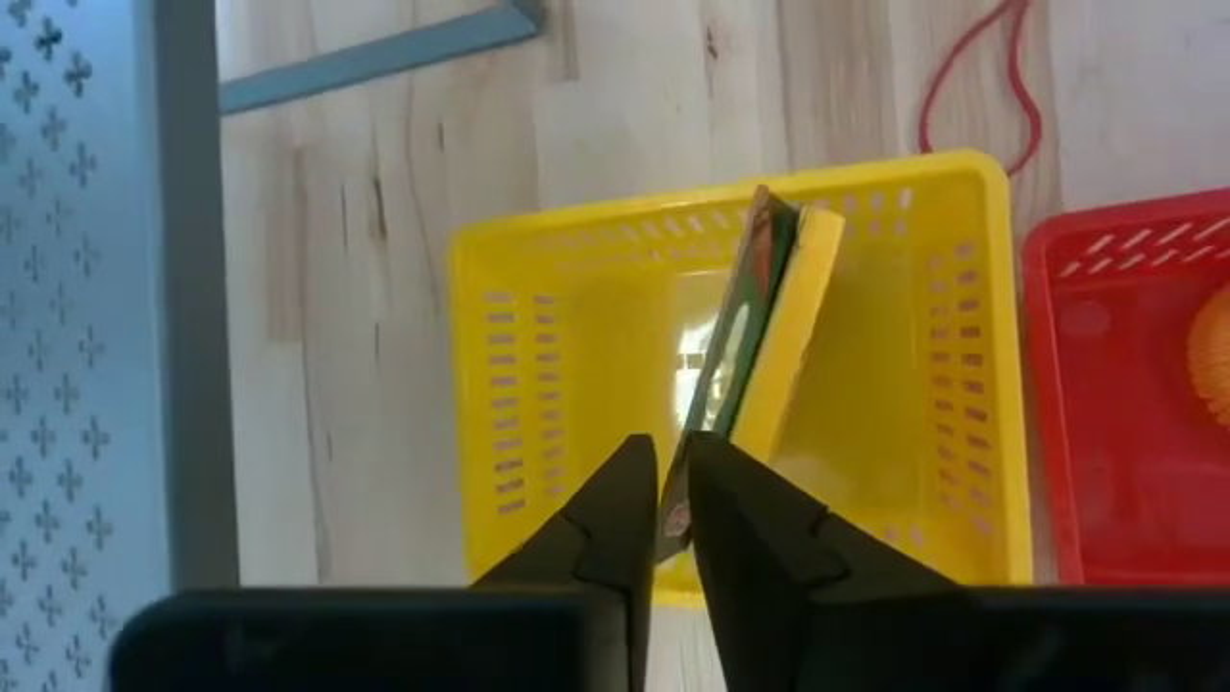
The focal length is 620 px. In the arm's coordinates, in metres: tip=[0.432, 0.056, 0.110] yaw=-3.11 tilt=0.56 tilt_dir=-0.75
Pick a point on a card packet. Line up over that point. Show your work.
Card packet: pixel (754, 346)
Going straight down, the gripper lands at: (785, 419)
Gap right in the picture ≈ 0.012 m, after correcting for the viewing angle (in raw pixels, the point is left of the landing spot)
Gap up in the picture ≈ 0.021 m
Picture right, in the arm's axes = (cos(yaw), sin(yaw)) = (cos(-3.11), sin(-3.11)) = (-1.000, -0.032)
Picture up, in the arm's axes = (-sin(yaw), cos(yaw)) = (0.032, -1.000)
Move = gap right × picture right + gap up × picture up = 0.012 × (-1.000, -0.032) + 0.021 × (0.032, -1.000) = (-0.011, -0.021) m
New position = tip + move = (0.432, 0.056) + (-0.011, -0.021) = (0.421, 0.035) m
Length of the move = √((-0.011)² + (-0.021)²) = 0.024 m
Lined up to begin with (within 0.02 m)? 0.024 ≥ 0.02, so no
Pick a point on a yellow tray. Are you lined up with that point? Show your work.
Yellow tray: pixel (504, 385)
Going straight down, the gripper lands at: (785, 419)
Gap right in the picture ≈ -0.083 m
Gap up in the picture ≈ 0.012 m
Picture right, in the arm's axes = (cos(yaw), sin(yaw)) = (cos(-3.11), sin(-3.11)) = (-1.000, -0.032)
Picture up, in the arm's axes = (-sin(yaw), cos(yaw)) = (0.032, -1.000)
Move = gap right × picture right + gap up × picture up = -0.083 × (-1.000, -0.032) + 0.012 × (0.032, -1.000) = (0.083, -0.009) m
New position = tip + move = (0.432, 0.056) + (0.083, -0.009) = (0.515, 0.047) m
Length of the move = √(0.083² + (-0.009)²) = 0.083 m
Lined up (within 0.02 m)? 0.083 ≥ 0.02, so no
